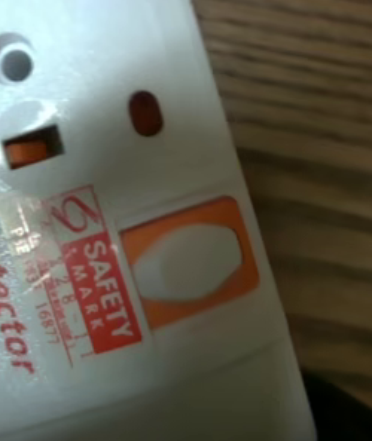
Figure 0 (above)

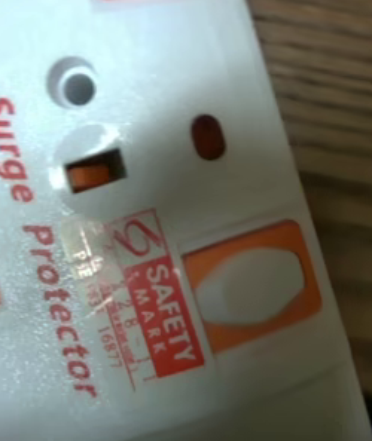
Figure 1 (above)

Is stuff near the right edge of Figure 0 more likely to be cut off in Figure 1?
yes

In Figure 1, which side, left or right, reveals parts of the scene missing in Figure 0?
left

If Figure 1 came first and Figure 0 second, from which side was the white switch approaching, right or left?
right

